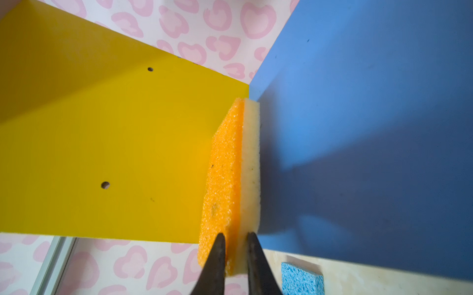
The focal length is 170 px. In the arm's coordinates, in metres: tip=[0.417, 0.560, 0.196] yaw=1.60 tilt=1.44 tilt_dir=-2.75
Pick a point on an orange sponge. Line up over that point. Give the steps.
Orange sponge: at (230, 211)
Where the gripper would land: (233, 242)
Gap right in the picture ~ 0.007 m
Gap up in the picture ~ 0.014 m
Picture right, in the arm's axes = (cos(yaw), sin(yaw)) = (cos(1.60), sin(1.60)) = (-0.029, 1.000)
Picture up, in the arm's axes = (-sin(yaw), cos(yaw)) = (-1.000, -0.029)
Move = gap right * picture right + gap up * picture up = 0.007 * (-0.029, 1.000) + 0.014 * (-1.000, -0.029) = (-0.014, 0.007) m
Goal = tip + move = (0.417, 0.560) + (-0.014, 0.007) = (0.403, 0.567) m
Length of the move = sqrt((-0.014)**2 + 0.007**2) = 0.016 m
Already lined up (within 0.02 m)? 0.016 < 0.02, so yes
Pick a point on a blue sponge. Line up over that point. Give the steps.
Blue sponge: at (303, 282)
Where the gripper would land: (233, 242)
Gap right in the picture ~ -0.148 m (as if seen from straight overhead; perspective puts the point's pixel right of the landing spot)
Gap up in the picture ~ -0.005 m
Picture right, in the arm's axes = (cos(yaw), sin(yaw)) = (cos(1.60), sin(1.60)) = (-0.029, 1.000)
Picture up, in the arm's axes = (-sin(yaw), cos(yaw)) = (-1.000, -0.029)
Move = gap right * picture right + gap up * picture up = -0.148 * (-0.029, 1.000) + (-0.005) * (-1.000, -0.029) = (0.009, -0.148) m
Goal = tip + move = (0.417, 0.560) + (0.009, -0.148) = (0.426, 0.412) m
Length of the move = sqrt(0.009**2 + (-0.148)**2) = 0.148 m
Already lined up (within 0.02 m)? 0.148 >= 0.02, so no
